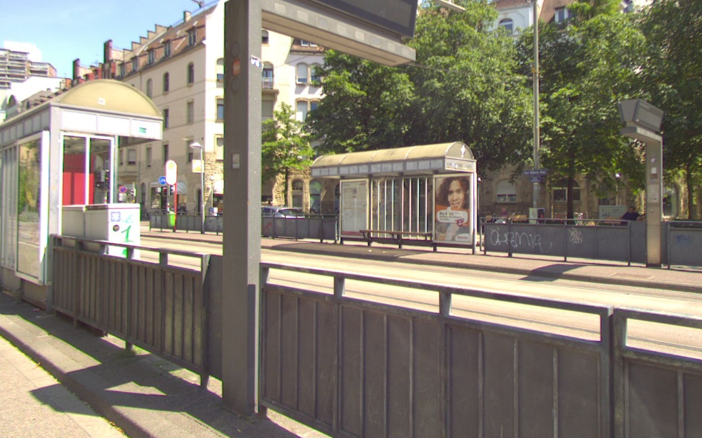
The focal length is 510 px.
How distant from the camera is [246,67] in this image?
3.20 meters

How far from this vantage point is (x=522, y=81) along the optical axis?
71.8 ft

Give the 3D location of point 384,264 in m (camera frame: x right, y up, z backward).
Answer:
(0.85, -1.09, -12.64)

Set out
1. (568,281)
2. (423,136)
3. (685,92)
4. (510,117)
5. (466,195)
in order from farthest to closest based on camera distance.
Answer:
1. (423,136)
2. (510,117)
3. (685,92)
4. (466,195)
5. (568,281)

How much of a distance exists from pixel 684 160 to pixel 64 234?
19944mm

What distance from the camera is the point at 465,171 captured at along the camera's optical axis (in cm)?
1276

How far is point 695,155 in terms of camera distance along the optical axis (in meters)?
17.3

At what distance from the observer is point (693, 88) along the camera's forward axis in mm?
15913

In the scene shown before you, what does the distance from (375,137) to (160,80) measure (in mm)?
29330

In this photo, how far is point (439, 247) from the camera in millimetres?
14049

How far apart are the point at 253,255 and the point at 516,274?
26.8 ft

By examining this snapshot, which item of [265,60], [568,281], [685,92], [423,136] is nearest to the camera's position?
[265,60]

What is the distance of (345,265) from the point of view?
1271 cm

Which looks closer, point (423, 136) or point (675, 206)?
point (423, 136)

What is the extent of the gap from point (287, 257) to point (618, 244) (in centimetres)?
874

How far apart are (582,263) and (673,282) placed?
2.82m

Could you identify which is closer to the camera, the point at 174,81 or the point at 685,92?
the point at 685,92

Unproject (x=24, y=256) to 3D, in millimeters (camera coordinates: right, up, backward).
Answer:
(-4328, -479, -7089)

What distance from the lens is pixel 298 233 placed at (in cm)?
1873

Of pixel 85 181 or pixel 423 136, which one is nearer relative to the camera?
pixel 85 181

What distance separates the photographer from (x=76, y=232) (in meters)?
5.94

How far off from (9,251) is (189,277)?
11.0 feet

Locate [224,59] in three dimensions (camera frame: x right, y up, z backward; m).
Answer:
(-0.83, 1.02, -3.34)
